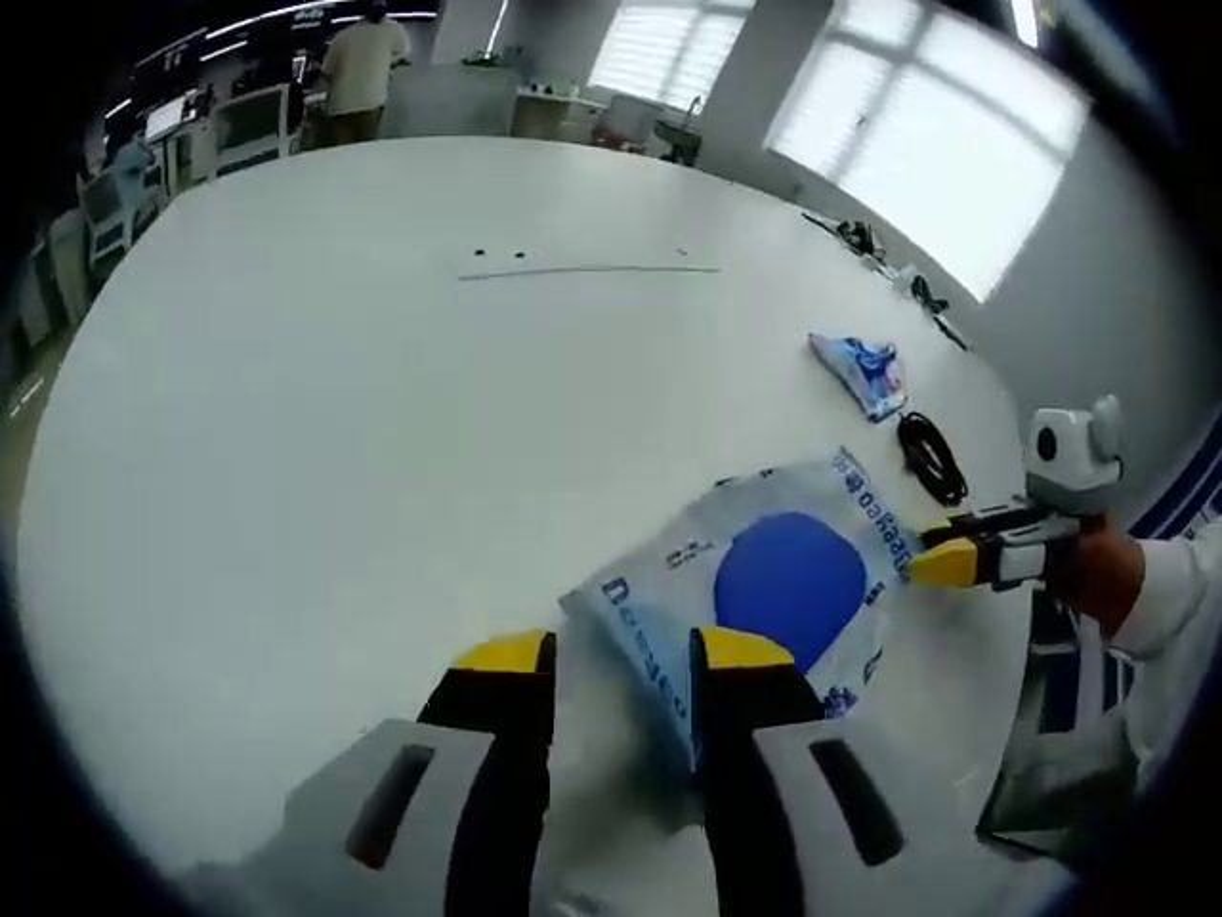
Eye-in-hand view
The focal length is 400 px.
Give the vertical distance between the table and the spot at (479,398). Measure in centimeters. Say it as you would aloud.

zero centimetres

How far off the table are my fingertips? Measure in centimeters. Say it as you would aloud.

three centimetres

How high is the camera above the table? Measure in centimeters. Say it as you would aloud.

fifteen centimetres

